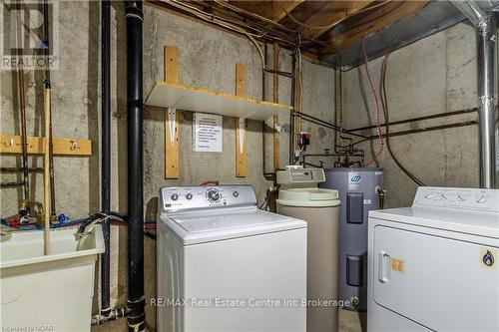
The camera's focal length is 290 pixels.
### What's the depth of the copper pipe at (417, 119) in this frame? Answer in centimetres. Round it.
Its depth is about 217 cm.

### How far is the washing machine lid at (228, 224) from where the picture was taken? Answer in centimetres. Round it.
The depth is 139 cm.

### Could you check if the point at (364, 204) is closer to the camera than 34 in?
Nope

